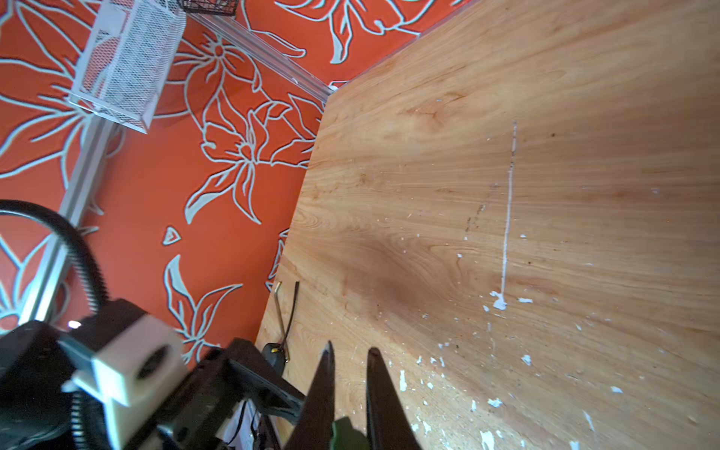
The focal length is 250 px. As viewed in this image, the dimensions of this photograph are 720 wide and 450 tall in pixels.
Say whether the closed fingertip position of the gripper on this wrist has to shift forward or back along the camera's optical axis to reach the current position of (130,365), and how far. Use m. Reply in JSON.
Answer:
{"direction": "forward", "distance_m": 0.037}

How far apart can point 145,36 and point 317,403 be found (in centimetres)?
61.0

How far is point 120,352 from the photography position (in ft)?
0.43

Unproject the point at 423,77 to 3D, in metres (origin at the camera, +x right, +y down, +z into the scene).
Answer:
(0.115, -0.212, 0.407)

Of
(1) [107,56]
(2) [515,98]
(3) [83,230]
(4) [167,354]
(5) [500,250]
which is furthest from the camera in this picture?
(3) [83,230]

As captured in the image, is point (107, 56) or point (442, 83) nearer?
point (442, 83)

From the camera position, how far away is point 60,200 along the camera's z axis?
495mm

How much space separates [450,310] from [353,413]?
195 mm

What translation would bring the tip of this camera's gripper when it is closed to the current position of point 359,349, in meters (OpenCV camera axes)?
(0.012, 0.124, 0.263)

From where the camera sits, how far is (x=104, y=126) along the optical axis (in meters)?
0.50

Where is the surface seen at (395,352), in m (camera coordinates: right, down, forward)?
(0.053, 0.153, 0.306)

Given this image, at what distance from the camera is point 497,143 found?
27.4cm

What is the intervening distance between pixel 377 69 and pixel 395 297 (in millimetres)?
447

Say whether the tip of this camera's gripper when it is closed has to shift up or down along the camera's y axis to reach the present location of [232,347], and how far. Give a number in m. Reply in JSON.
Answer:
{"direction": "down", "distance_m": 0.052}

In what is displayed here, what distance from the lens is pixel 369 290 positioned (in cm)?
37.4

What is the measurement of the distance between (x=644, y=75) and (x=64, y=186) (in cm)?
84.8

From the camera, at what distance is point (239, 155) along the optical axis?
0.66 m

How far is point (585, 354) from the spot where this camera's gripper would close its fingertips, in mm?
190

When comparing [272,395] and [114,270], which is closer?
[272,395]

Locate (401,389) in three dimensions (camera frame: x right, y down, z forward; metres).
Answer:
(0.057, 0.183, 0.286)

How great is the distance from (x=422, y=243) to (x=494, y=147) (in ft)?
0.43

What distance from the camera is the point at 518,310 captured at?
21.6 cm

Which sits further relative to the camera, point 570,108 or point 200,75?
point 200,75

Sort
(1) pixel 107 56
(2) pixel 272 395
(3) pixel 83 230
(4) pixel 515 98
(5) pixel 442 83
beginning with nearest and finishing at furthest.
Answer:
(2) pixel 272 395
(4) pixel 515 98
(5) pixel 442 83
(1) pixel 107 56
(3) pixel 83 230

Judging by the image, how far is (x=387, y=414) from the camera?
0.209 feet

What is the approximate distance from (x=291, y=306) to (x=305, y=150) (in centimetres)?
42.5

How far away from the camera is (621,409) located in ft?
0.52
